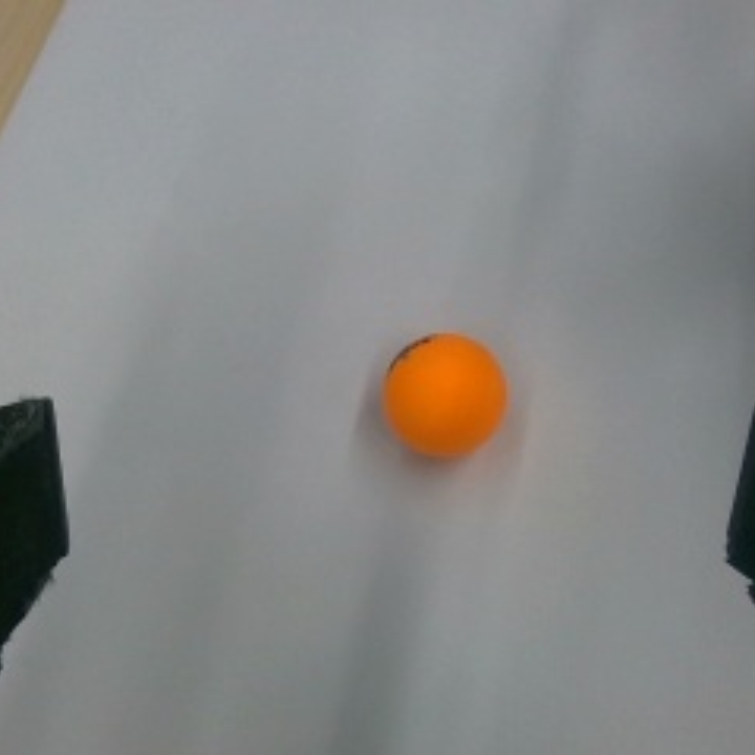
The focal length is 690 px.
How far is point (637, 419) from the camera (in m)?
0.232
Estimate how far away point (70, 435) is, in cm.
26.8
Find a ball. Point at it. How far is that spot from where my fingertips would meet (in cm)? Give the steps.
Where the fingertips would meet: pixel (394, 422), depth ≈ 11.4 cm
Ball: pixel (448, 391), depth ≈ 20.8 cm
Forward = object depth - fingertip depth = 20.8 - 11.4 = 9.4 cm
Right of the fingertips ≈ 2.4 cm
Down from the fingertips ≈ -0.3 cm
Total distance = √(forward² + right² + down²) = √(9.4² + 2.4² + (-0.3)²) = 9.7 cm
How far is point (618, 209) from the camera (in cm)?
26.1
